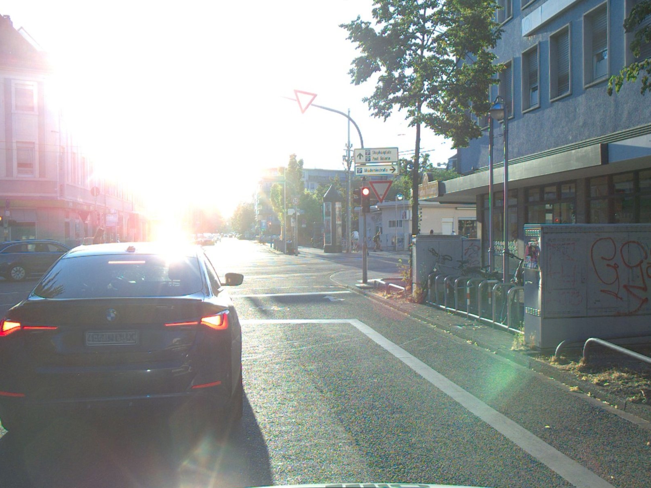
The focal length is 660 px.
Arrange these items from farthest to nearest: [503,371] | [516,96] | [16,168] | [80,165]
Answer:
1. [80,165]
2. [16,168]
3. [516,96]
4. [503,371]

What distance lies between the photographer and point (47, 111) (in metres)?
40.7

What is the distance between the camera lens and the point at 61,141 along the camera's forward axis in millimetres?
41968

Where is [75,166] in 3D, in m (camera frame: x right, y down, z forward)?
(-17.36, -5.16, 46.11)

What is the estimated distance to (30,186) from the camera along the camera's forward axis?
132 ft

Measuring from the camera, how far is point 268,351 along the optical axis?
8925 mm

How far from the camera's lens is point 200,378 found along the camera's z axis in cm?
464

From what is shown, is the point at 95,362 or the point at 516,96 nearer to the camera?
the point at 95,362

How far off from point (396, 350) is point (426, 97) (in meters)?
9.08

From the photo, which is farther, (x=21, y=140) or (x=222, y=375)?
(x=21, y=140)

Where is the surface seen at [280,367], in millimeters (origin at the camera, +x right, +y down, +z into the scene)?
(-534, 1405, 7858)

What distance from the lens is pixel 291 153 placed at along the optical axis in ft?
193

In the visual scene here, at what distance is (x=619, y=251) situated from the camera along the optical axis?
8905 millimetres

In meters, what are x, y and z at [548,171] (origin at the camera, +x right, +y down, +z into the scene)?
(5.21, -1.62, 15.24)

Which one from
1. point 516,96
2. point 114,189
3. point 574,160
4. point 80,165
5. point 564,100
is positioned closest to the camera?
point 574,160

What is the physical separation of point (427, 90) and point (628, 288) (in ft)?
27.6

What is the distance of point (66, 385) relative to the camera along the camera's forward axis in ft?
14.6

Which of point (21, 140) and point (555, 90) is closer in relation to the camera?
point (555, 90)

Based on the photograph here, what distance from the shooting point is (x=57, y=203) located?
40572mm

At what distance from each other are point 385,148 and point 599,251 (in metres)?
13.6

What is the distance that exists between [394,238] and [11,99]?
95.9 feet

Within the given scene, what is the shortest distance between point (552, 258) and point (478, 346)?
1690 millimetres

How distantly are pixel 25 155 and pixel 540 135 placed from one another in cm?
3244
